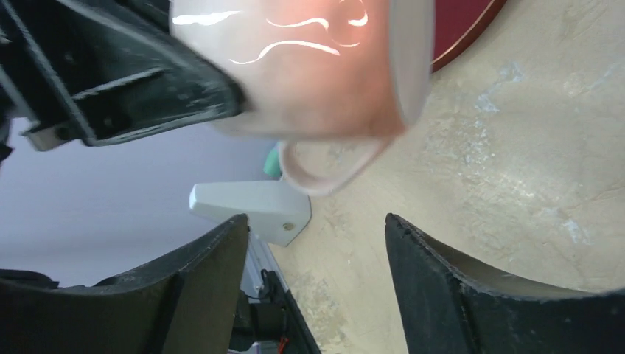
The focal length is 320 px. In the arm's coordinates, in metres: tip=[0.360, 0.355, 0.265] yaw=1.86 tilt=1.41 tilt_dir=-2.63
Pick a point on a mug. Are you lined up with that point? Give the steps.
Mug: pixel (326, 59)
Where the gripper would land, going straight down: (537, 288)
Error right in the picture ≈ 0.058 m (measured in the arm's xy plane; from this camera angle, the point appears left of the landing spot)
Error up in the picture ≈ 0.038 m
Picture right, in the arm's axes = (cos(yaw), sin(yaw)) = (cos(1.86), sin(1.86)) = (-0.285, 0.958)
Picture up, in the arm's axes = (-sin(yaw), cos(yaw)) = (-0.958, -0.285)
Move = error right × picture right + error up × picture up = 0.058 × (-0.285, 0.958) + 0.038 × (-0.958, -0.285) = (-0.053, 0.045) m
New position = tip + move = (0.360, 0.355) + (-0.053, 0.045) = (0.307, 0.400) m
Distance to move = √((-0.053)² + 0.045²) = 0.070 m
Lined up (within 0.02 m)? 0.070 ≥ 0.02, so no
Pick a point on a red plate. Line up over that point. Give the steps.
Red plate: pixel (465, 16)
Where the gripper would land, going straight down: (537, 288)
Error right in the picture ≈ 0.028 m (measured in the arm's xy plane; from this camera angle, the point appears left of the landing spot)
Error up in the picture ≈ 0.302 m
Picture right, in the arm's axes = (cos(yaw), sin(yaw)) = (cos(1.86), sin(1.86)) = (-0.285, 0.958)
Picture up, in the arm's axes = (-sin(yaw), cos(yaw)) = (-0.958, -0.285)
Move = error right × picture right + error up × picture up = 0.028 × (-0.285, 0.958) + 0.302 × (-0.958, -0.285) = (-0.297, -0.059) m
New position = tip + move = (0.360, 0.355) + (-0.297, -0.059) = (0.063, 0.296) m
Distance to move = √((-0.297)² + (-0.059)²) = 0.303 m
Lined up before moving (within 0.02 m)? 0.303 ≥ 0.02, so no
